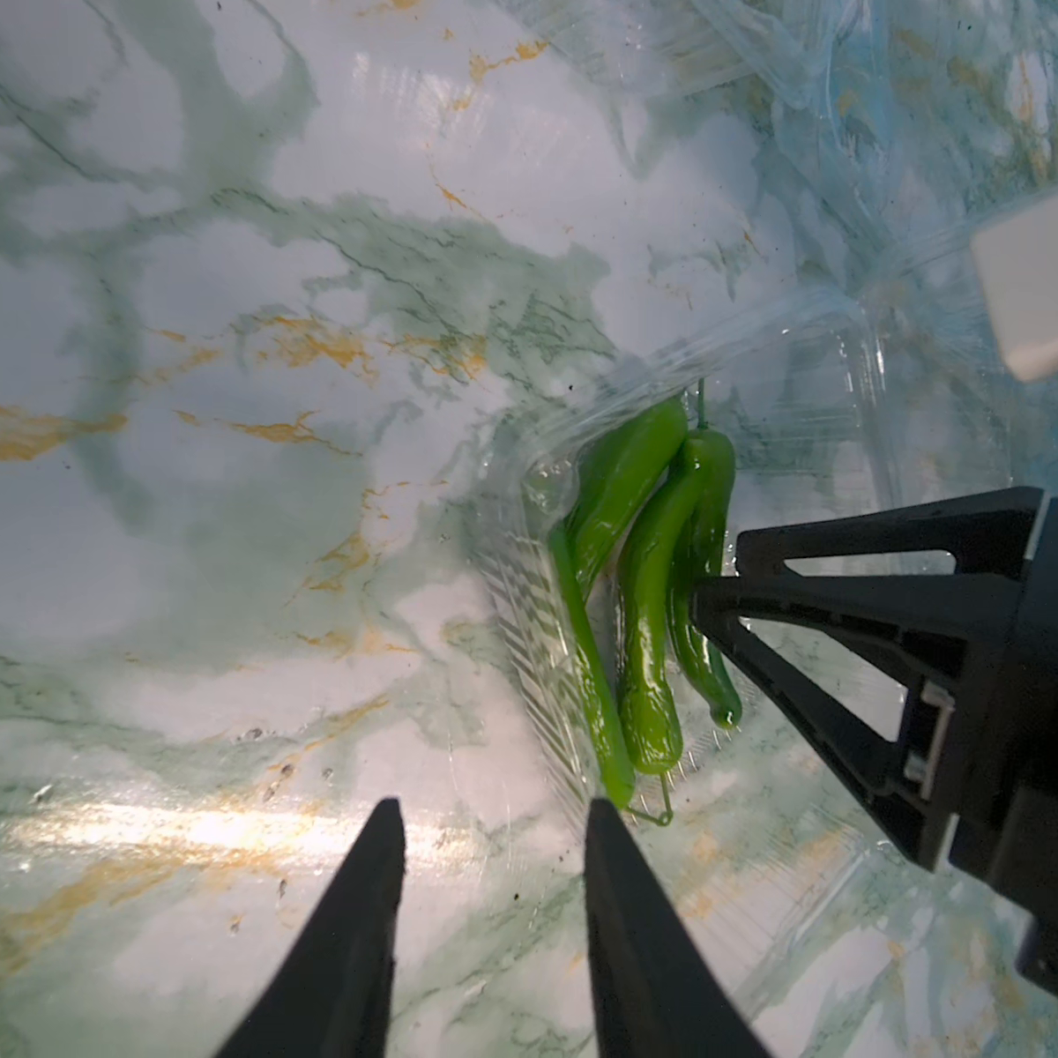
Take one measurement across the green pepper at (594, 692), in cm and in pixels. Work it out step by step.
Real size ≈ 8.1 cm
Edges: (549, 534), (626, 804)
Size in the image = √((626 − 549)² + (804 − 534)²) = 281 px
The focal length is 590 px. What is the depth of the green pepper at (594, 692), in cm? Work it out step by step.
Distance = focal length × real size / size in the image = 590 × 8.1 / 281 = 17.0 cm
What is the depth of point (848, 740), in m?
0.16
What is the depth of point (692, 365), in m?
0.22
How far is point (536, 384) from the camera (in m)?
0.19
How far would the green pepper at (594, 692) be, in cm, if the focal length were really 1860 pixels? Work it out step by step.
Distance = focal length × real size / size in the image = 1860 × 8.1 / 281 = 53.6 cm
